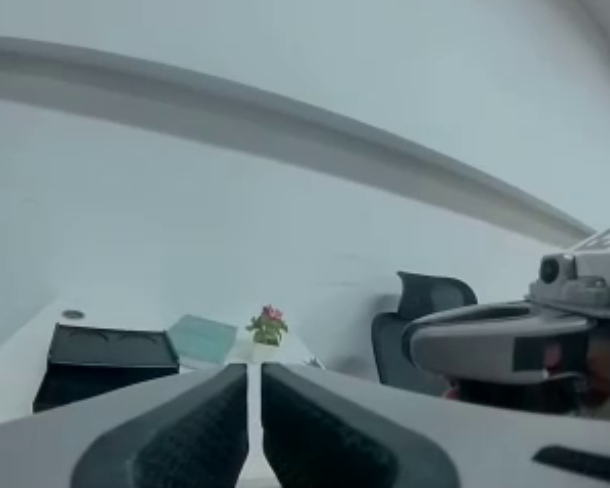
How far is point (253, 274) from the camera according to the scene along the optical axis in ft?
3.24

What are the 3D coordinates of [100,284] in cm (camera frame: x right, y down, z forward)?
(-60.7, 13.4, 80.2)

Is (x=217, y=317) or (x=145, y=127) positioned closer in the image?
(x=145, y=127)

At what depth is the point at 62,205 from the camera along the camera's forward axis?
28.49 inches

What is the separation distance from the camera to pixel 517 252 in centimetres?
154.2

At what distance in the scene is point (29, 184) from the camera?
26.51 inches

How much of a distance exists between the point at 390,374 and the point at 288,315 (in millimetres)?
382

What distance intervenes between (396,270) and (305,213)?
45.6cm

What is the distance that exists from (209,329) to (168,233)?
310 millimetres

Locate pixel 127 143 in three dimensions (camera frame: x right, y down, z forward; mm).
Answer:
(-513, -291, 774)

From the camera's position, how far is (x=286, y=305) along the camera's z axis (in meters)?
1.05

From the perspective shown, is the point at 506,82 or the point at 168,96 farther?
the point at 506,82

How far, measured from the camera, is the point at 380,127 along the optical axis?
0.92m

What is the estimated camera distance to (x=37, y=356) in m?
0.48

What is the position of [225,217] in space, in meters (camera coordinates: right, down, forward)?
(-0.244, -0.081, 0.923)

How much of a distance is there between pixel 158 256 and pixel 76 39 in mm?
653

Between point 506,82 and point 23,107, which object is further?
point 506,82

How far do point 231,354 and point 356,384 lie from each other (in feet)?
2.41

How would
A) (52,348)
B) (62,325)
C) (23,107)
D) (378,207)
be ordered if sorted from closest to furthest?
(52,348), (62,325), (23,107), (378,207)

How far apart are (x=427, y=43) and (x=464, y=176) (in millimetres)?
563

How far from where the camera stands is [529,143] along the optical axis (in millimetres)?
1270

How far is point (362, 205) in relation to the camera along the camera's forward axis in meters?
1.11

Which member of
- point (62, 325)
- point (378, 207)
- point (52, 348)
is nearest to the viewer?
point (52, 348)
